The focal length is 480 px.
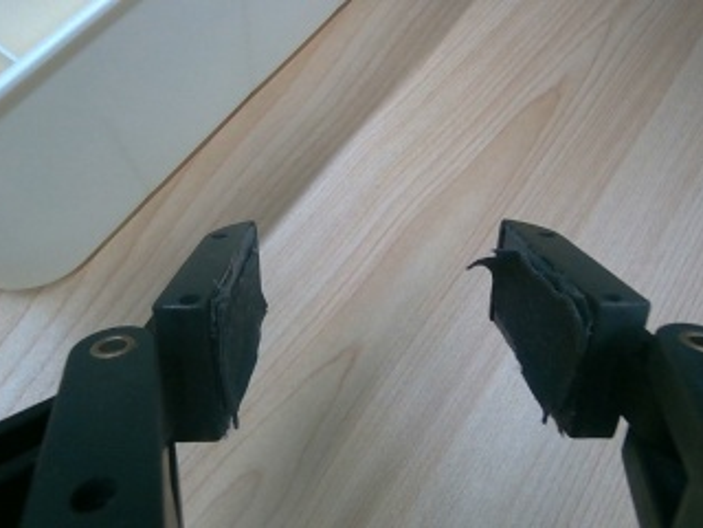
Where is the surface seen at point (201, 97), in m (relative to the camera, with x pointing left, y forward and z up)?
(0.050, 0.158, 0.055)

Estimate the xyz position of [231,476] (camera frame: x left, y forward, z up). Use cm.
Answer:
(3.6, 14.4, -6.4)

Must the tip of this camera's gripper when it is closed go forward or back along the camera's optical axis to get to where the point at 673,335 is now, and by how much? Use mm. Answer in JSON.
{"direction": "back", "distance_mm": 37}

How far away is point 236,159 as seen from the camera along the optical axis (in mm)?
180

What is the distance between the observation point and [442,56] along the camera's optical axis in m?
0.206

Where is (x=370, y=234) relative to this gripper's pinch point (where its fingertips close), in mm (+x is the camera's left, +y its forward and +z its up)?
(-3, 67, 6)

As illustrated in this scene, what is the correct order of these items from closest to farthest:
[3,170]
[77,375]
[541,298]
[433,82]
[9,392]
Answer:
[77,375] → [541,298] → [3,170] → [9,392] → [433,82]

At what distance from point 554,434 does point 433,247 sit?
7.4 centimetres

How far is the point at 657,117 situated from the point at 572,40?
0.166ft

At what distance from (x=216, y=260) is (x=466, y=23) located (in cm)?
18.3

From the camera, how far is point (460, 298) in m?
0.169

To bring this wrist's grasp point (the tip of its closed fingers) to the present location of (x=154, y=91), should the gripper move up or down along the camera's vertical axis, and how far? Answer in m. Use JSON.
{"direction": "up", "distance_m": 0.045}

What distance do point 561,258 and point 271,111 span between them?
0.452ft

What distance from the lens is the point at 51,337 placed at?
15.3 centimetres

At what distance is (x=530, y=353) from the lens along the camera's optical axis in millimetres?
90

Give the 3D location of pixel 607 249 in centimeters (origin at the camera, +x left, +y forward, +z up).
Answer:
(-9.6, 18.0, 0.5)

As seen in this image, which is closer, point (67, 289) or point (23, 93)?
point (23, 93)

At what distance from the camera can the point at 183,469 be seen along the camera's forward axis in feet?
0.469

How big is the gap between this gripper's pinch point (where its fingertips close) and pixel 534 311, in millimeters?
39

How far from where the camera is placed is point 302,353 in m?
0.158

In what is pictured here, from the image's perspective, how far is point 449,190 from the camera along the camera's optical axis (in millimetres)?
183

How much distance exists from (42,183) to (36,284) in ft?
0.149

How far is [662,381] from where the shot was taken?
0.217 feet

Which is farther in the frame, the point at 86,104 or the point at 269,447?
the point at 269,447

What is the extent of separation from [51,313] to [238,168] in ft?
0.265

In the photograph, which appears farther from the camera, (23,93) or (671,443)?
(23,93)

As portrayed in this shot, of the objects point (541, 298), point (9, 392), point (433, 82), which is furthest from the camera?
point (433, 82)
